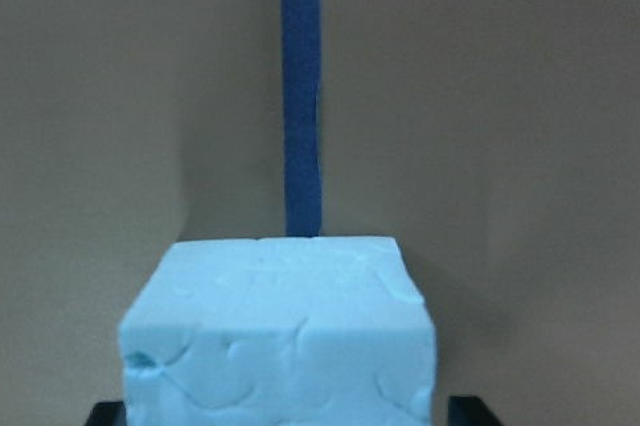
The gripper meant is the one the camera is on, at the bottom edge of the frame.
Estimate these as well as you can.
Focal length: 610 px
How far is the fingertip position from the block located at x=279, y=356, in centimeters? The block located at x=279, y=356 is 5.7 centimeters away.
